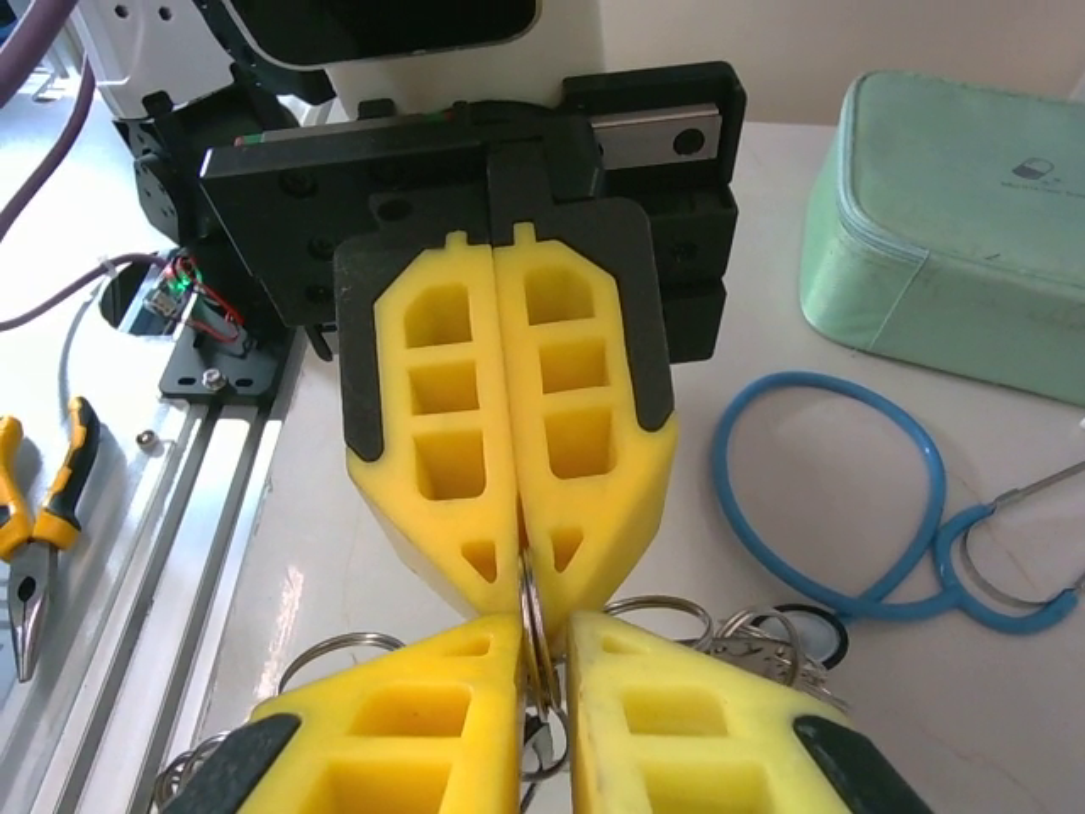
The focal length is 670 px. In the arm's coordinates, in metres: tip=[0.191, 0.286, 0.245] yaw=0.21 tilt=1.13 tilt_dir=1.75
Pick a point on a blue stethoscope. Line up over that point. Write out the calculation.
Blue stethoscope: pixel (936, 492)
Where the gripper would land: (548, 645)
Offset right in the picture ≈ 0.240 m
Offset up in the picture ≈ 0.167 m
Picture right, in the arm's axes = (cos(yaw), sin(yaw)) = (cos(0.21), sin(0.21)) = (0.978, 0.208)
Picture up, in the arm's axes = (-sin(yaw), cos(yaw)) = (-0.208, 0.978)
Move = offset right × picture right + offset up × picture up = 0.240 × (0.978, 0.208) + 0.167 × (-0.208, 0.978) = (0.200, 0.213) m
New position = tip + move = (0.191, 0.286) + (0.200, 0.213) = (0.391, 0.499) m
Distance to move = √(0.200² + 0.213²) = 0.292 m
Already lined up (within 0.02 m)? 0.292 ≥ 0.02, so no
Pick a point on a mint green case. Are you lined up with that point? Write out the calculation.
Mint green case: pixel (958, 221)
Where the gripper would land: (548, 645)
Offset right in the picture ≈ 0.262 m
Offset up in the picture ≈ 0.308 m
Picture right, in the arm's axes = (cos(yaw), sin(yaw)) = (cos(0.21), sin(0.21)) = (0.978, 0.208)
Picture up, in the arm's axes = (-sin(yaw), cos(yaw)) = (-0.208, 0.978)
Move = offset right × picture right + offset up × picture up = 0.262 × (0.978, 0.208) + 0.308 × (-0.208, 0.978) = (0.192, 0.356) m
New position = tip + move = (0.191, 0.286) + (0.192, 0.356) = (0.383, 0.642) m
Distance to move = √(0.192² + 0.356²) = 0.404 m
Lined up (within 0.02 m)? 0.404 ≥ 0.02, so no
